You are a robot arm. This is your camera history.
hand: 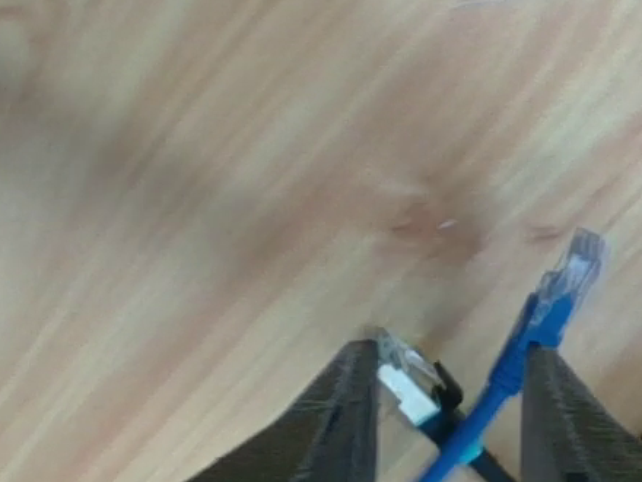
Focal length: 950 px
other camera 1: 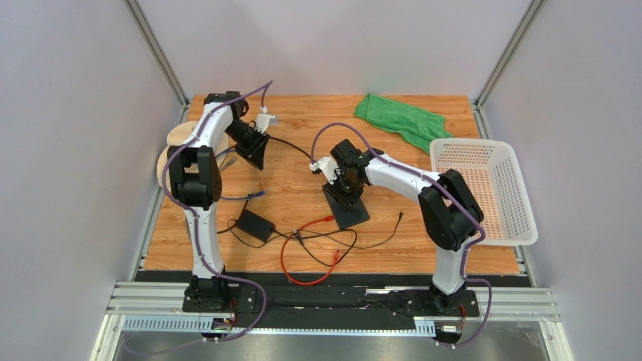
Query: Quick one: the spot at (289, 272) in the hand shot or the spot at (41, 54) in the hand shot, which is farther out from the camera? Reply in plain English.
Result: The spot at (289, 272) in the hand shot is farther.
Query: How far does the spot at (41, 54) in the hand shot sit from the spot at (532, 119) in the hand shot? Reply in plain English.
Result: That's roughly 10.4 centimetres.
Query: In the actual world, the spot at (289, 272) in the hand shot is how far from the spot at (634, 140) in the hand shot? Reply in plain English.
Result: approx 8.8 centimetres
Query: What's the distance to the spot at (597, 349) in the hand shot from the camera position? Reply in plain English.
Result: Depth: 25.5 centimetres.
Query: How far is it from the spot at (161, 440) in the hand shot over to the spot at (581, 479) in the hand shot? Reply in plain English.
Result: It's about 16.0 centimetres.
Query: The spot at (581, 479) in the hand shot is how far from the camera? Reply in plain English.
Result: I'd estimate 8.9 centimetres.
